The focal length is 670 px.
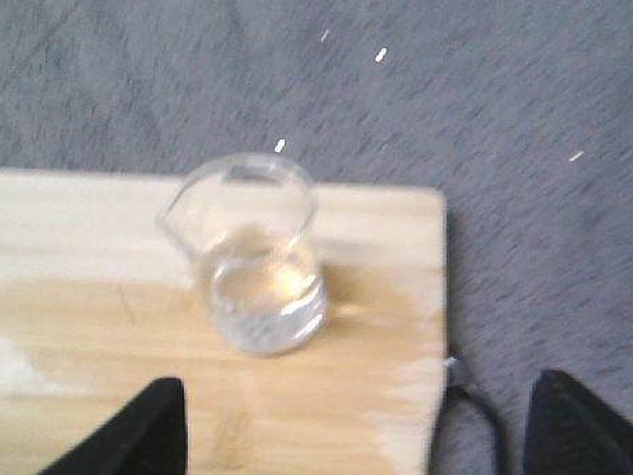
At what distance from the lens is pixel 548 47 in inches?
15.92

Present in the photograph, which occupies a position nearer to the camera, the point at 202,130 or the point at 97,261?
the point at 97,261

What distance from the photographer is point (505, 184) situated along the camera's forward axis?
0.329 meters

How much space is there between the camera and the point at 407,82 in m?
0.391

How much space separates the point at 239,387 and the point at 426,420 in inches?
2.65

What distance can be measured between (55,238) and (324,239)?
116 millimetres

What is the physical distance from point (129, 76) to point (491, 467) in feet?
1.002

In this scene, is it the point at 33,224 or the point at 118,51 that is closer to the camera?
the point at 33,224

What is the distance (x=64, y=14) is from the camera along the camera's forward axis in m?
0.468

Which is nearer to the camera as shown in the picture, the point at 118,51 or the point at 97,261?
the point at 97,261

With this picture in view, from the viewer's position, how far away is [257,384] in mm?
245

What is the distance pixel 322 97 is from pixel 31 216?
165mm

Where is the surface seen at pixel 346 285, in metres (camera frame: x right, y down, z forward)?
(0.012, 0.019, 0.272)

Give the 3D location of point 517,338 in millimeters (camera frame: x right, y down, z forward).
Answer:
(81, 41, 268)

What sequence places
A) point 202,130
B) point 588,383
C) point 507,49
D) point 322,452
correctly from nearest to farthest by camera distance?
point 322,452 → point 588,383 → point 202,130 → point 507,49

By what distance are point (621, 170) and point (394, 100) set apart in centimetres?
12.7

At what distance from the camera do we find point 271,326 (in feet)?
0.803

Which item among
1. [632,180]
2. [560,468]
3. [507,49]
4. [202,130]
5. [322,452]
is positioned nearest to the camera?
[560,468]

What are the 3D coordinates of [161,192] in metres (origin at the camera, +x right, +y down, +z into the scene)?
(-0.071, -0.021, 0.317)

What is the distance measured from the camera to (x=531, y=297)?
0.923ft

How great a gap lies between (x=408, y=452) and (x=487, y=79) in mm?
241

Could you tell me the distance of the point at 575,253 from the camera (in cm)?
29.6

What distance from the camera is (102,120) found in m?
0.386
